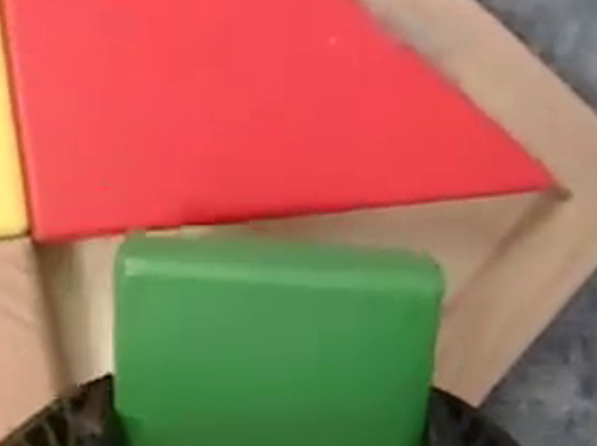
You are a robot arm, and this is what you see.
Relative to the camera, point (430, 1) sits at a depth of 0.125 m.
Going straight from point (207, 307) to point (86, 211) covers 0.024 m.
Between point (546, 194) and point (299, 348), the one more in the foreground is point (299, 348).
